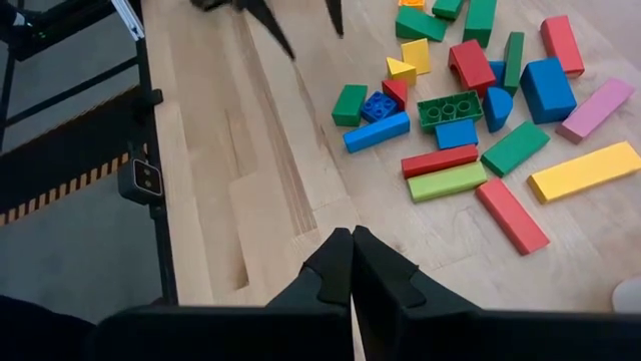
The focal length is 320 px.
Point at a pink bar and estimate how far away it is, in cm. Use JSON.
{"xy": [591, 114], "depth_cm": 31.9}
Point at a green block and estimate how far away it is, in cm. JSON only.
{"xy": [524, 141], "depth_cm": 32.7}
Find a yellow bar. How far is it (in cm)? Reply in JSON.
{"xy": [613, 161], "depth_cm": 29.8}
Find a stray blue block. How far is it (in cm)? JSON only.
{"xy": [551, 100], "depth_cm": 31.9}
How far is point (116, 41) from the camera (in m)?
2.169
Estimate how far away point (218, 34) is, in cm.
52.7
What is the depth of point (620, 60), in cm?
34.5
